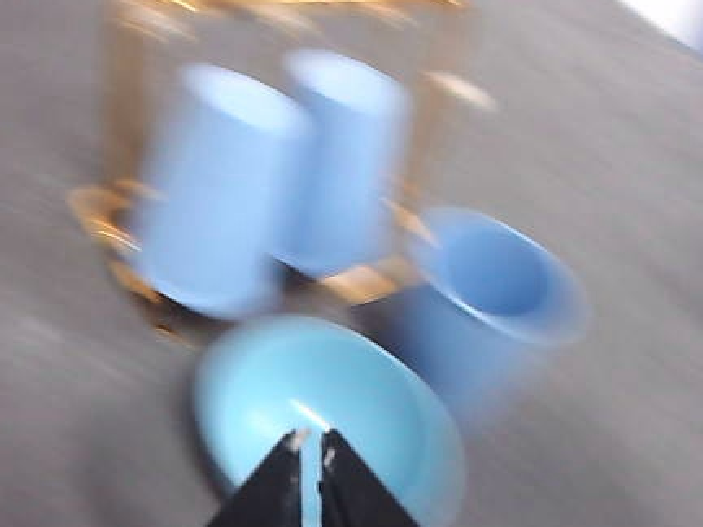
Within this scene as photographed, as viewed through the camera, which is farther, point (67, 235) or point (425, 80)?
point (425, 80)

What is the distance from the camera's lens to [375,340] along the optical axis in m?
0.483

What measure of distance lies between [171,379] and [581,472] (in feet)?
0.824

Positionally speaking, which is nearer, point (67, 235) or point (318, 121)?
point (318, 121)

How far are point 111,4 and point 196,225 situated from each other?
422mm

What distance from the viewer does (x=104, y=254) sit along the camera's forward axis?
474mm

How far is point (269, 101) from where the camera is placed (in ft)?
1.246

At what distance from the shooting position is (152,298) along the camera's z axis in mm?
458

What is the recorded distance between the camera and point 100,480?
366 mm

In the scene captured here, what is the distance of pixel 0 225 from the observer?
1.540 feet

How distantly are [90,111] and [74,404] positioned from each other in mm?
278

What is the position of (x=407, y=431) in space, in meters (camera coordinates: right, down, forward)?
(0.030, 0.090, 0.393)

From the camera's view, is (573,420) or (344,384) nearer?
(344,384)

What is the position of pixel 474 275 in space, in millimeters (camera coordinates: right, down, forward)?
(72, 7, 439)

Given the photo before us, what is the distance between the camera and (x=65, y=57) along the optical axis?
2.040 feet

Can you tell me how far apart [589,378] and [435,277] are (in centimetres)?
18.0

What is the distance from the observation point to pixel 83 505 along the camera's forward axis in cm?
35.5

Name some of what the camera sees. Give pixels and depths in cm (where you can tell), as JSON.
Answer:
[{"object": "cup", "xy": [495, 304]}, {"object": "bowl", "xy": [381, 409], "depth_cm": 40.3}]
